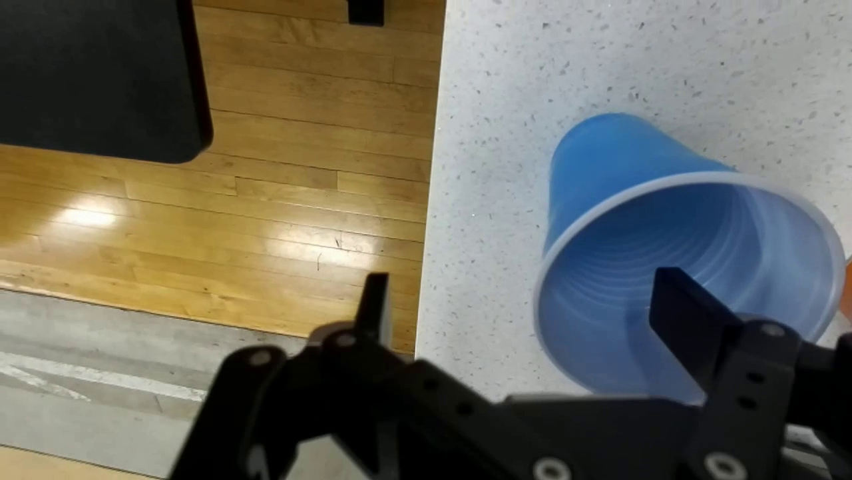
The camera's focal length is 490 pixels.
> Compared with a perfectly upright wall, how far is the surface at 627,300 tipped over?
~23°
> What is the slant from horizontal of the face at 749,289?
~79°
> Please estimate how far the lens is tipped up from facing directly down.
~31°
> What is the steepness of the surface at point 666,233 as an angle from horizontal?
~63°
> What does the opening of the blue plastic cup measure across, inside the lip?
~9 centimeters
